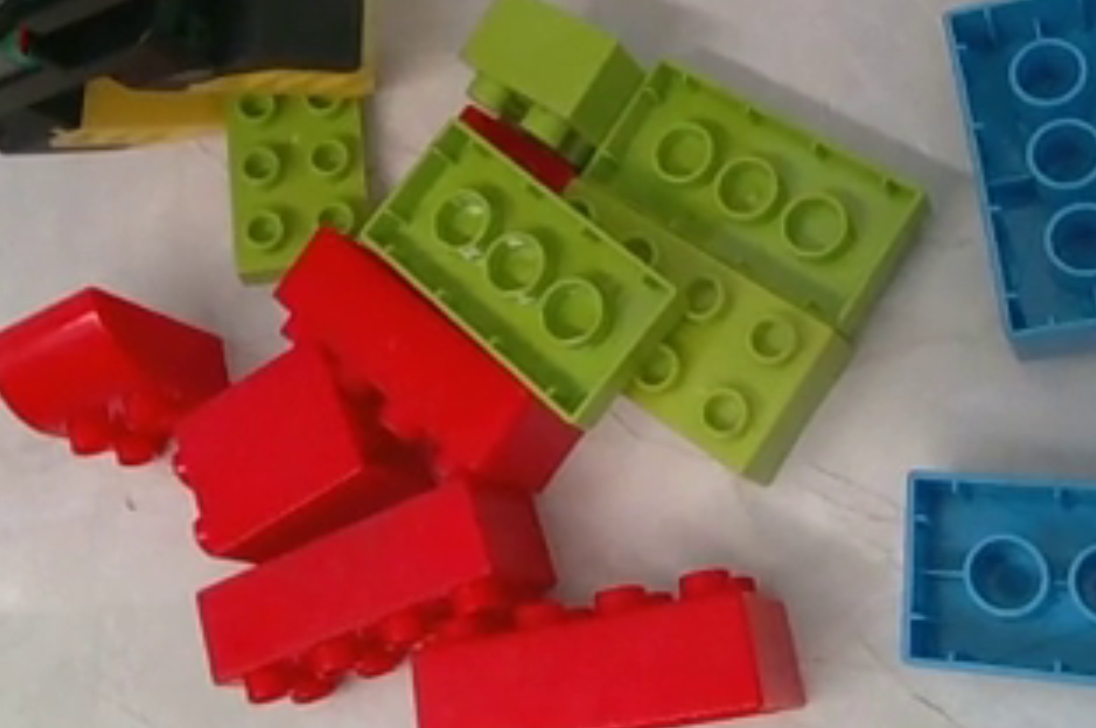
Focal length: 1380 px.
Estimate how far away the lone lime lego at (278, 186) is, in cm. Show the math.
Real span ≈ 3.2 cm
Opposite edges: (231, 190), (367, 181)
Span in pixels = sqrt((367 - 231)^2 + (190 - 181)^2) = 136 px
Depth = focal length * real span / span in pixels = 1380 * 3.2 / 136 = 32.5 cm
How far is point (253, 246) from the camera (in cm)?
31.2
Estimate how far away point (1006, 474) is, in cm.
24.7
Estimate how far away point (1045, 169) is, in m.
0.247
